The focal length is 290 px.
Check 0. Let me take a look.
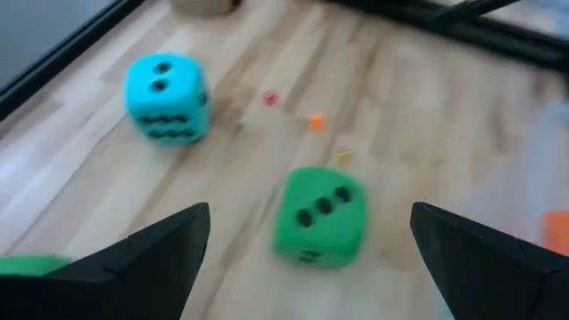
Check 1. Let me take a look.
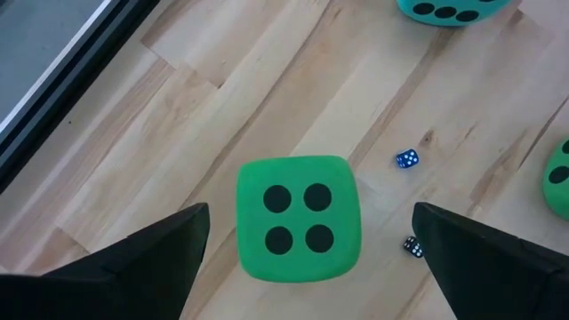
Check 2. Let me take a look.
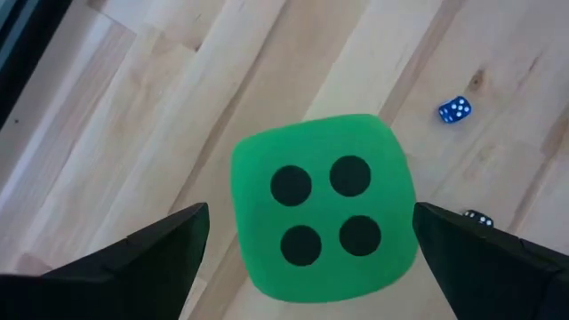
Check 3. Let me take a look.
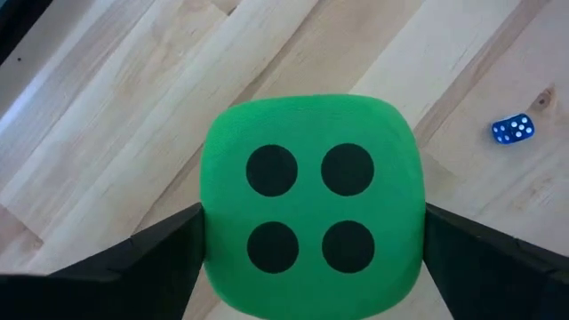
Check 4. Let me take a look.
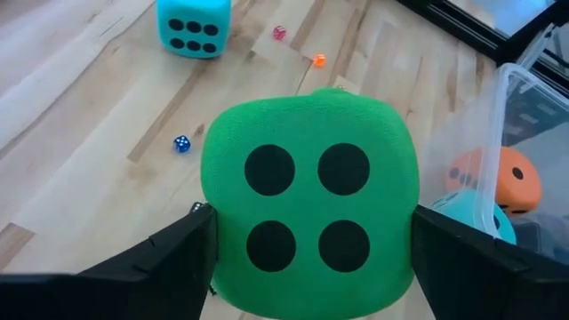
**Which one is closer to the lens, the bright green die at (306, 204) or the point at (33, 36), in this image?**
The bright green die at (306, 204) and the point at (33, 36) differ in depth, and the closer of them is the bright green die at (306, 204).

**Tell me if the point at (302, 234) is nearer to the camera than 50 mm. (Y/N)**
N

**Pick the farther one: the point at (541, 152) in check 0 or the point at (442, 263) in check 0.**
Comparing the point at (541, 152) in check 0 with the point at (442, 263) in check 0, the object at greater depth is the point at (541, 152) in check 0.

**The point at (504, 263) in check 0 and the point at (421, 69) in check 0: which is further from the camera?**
Of the pair the point at (504, 263) in check 0 and the point at (421, 69) in check 0, the one farther out is the point at (421, 69) in check 0.

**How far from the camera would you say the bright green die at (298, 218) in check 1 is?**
The bright green die at (298, 218) in check 1 appears at a camera distance of 178 mm.

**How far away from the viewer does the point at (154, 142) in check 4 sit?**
The point at (154, 142) in check 4 is at a depth of 319 mm.

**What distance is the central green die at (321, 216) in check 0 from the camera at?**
From where the picture was taken, the central green die at (321, 216) in check 0 is about 250 mm away.

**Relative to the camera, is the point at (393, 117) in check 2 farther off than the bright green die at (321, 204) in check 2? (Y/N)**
Y

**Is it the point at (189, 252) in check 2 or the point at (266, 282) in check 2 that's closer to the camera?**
Out of the point at (189, 252) in check 2 and the point at (266, 282) in check 2, closest to the camera is the point at (189, 252) in check 2.

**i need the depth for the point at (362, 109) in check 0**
Looking through the camera, the point at (362, 109) in check 0 is about 416 mm away.

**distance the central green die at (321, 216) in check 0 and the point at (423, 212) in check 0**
Measured in 3D, the distance from the central green die at (321, 216) in check 0 to the point at (423, 212) in check 0 is 155 mm.

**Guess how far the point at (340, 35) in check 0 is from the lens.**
The point at (340, 35) in check 0 sits 496 mm from the camera.

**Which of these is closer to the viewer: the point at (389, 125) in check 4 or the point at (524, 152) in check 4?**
Of the two, the point at (389, 125) in check 4 and the point at (524, 152) in check 4, the one nearest the camera is the point at (389, 125) in check 4.

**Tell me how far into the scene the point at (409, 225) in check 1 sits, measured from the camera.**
The camera sees the point at (409, 225) in check 1 at a depth of 257 mm.

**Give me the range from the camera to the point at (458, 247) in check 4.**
The point at (458, 247) in check 4 appears at a camera distance of 75 mm.

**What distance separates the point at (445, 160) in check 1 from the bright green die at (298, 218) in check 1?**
distance from the point at (445, 160) in check 1 to the bright green die at (298, 218) in check 1 is roughly 166 mm

